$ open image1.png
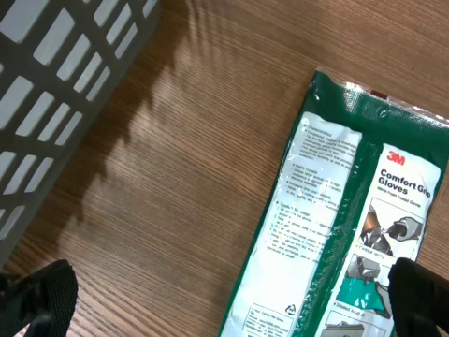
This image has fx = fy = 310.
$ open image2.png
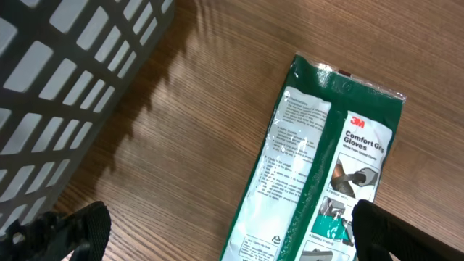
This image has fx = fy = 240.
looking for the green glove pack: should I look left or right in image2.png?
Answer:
right
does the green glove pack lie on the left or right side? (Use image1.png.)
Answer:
right
